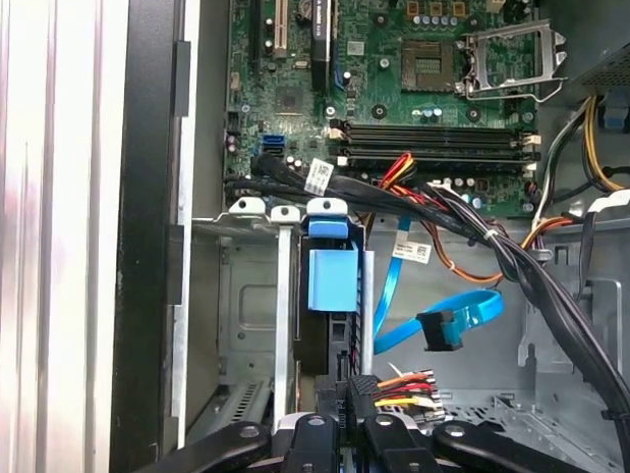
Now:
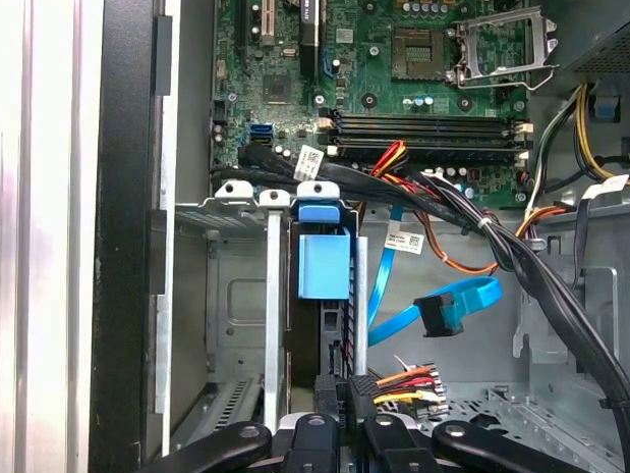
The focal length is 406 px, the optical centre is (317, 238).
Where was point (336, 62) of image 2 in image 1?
[347, 74]
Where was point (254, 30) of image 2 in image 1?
[268, 43]
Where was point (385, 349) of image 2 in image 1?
[390, 357]
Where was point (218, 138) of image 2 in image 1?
[231, 148]
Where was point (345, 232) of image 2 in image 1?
[353, 247]
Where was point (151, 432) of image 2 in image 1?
[167, 435]
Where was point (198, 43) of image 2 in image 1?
[214, 57]
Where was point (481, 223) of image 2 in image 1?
[487, 235]
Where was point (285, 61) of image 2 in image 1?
[297, 73]
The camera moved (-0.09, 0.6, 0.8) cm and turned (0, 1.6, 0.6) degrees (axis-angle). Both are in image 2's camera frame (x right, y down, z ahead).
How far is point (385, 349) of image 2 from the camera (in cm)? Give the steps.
In image 1: (390, 357)
Lens distortion: small
Without the rotation = (390, 357) rotated by (0, -1.6, -0.6) degrees = (380, 356)
Shift in y = 356 - 349 = 7 px, too small to triangulate
Depth by eye ≈ 32.0 cm
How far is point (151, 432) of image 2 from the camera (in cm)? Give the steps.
In image 1: (167, 435)
Lens distortion: small
Without the rotation = (167, 435) rotated by (0, -1.6, -0.6) degrees = (156, 439)
Shift in y = 439 - 432 = 7 px, too small to triangulate
Depth by eye ≈ 14.8 cm
